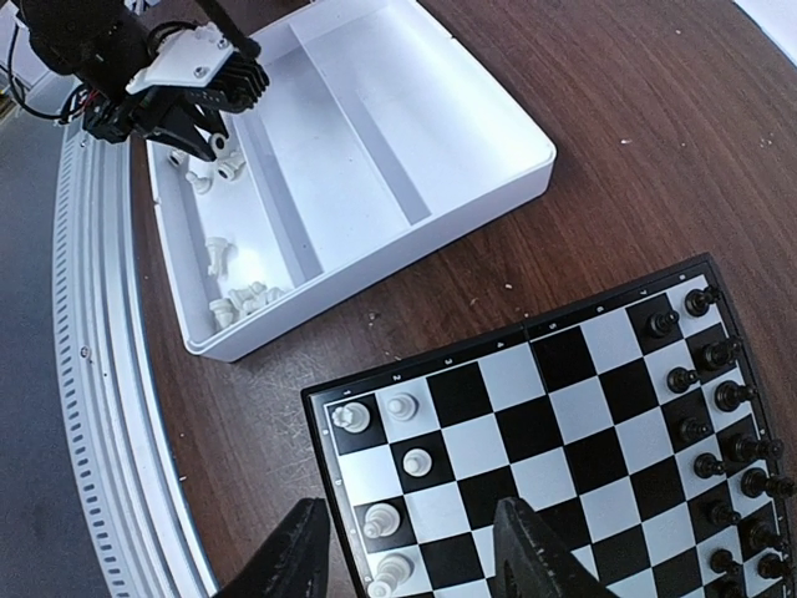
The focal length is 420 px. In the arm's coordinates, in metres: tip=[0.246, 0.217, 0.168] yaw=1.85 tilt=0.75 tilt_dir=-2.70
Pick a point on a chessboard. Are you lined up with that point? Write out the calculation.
Chessboard: at (613, 410)
Spot straight below the gripper: (448, 470)
Gap right in the image ≈ 0.096 m
Gap up in the image ≈ 0.028 m
Image right, in the arm's axes = (cos(yaw), sin(yaw)) = (cos(1.85), sin(1.85)) = (-0.276, 0.961)
Image up, in the arm's axes = (-sin(yaw), cos(yaw)) = (-0.961, -0.276)
Move = gap right · image right + gap up · image up = 0.096 · (-0.276, 0.961) + 0.028 · (-0.961, -0.276) = (-0.053, 0.085) m
New position = tip + move = (0.246, 0.217) + (-0.053, 0.085) = (0.193, 0.302) m
Length of the move = √((-0.053)² + 0.085²) = 0.100 m
Lined up (within 0.02 m)? 0.100 ≥ 0.02, so no
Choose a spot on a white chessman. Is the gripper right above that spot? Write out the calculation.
White chessman: at (353, 417)
Spot straight below the gripper: (448, 470)
Gap right in the image ≈ -0.055 m
Gap up in the image ≈ 0.031 m
Image right, in the arm's axes = (cos(yaw), sin(yaw)) = (cos(1.85), sin(1.85)) = (-0.276, 0.961)
Image up, in the arm's axes = (-sin(yaw), cos(yaw)) = (-0.961, -0.276)
Move = gap right · image right + gap up · image up = -0.055 · (-0.276, 0.961) + 0.031 · (-0.961, -0.276) = (-0.015, -0.061) m
New position = tip + move = (0.246, 0.217) + (-0.015, -0.061) = (0.231, 0.156) m
Length of the move = √((-0.015)² + (-0.061)²) = 0.063 m
Lined up (within 0.02 m)? 0.063 ≥ 0.02, so no
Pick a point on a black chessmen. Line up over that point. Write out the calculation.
Black chessmen: at (729, 395)
Spot straight below the gripper: (448, 470)
Gap right in the image ≈ 0.174 m
Gap up in the image ≈ 0.026 m
Image right, in the arm's axes = (cos(yaw), sin(yaw)) = (cos(1.85), sin(1.85)) = (-0.276, 0.961)
Image up, in the arm's axes = (-sin(yaw), cos(yaw)) = (-0.961, -0.276)
Move = gap right · image right + gap up · image up = 0.174 · (-0.276, 0.961) + 0.026 · (-0.961, -0.276) = (-0.073, 0.160) m
New position = tip + move = (0.246, 0.217) + (-0.073, 0.160) = (0.173, 0.377) m
Length of the move = √((-0.073)² + 0.160²) = 0.176 m
Lined up before moving (within 0.02 m)? 0.176 ≥ 0.02, so no
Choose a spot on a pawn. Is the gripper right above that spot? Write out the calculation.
Pawn: at (710, 466)
Spot straight below the gripper: (448, 470)
Gap right in the image ≈ 0.158 m
Gap up in the image ≈ -0.014 m
Image right, in the arm's axes = (cos(yaw), sin(yaw)) = (cos(1.85), sin(1.85)) = (-0.276, 0.961)
Image up, in the arm's axes = (-sin(yaw), cos(yaw)) = (-0.961, -0.276)
Move = gap right · image right + gap up · image up = 0.158 · (-0.276, 0.961) + (-0.014) · (-0.961, -0.276) = (-0.030, 0.156) m
New position = tip + move = (0.246, 0.217) + (-0.030, 0.156) = (0.216, 0.373) m
Length of the move = √((-0.030)² + 0.156²) = 0.159 m
Lined up (within 0.02 m)? 0.159 ≥ 0.02, so no
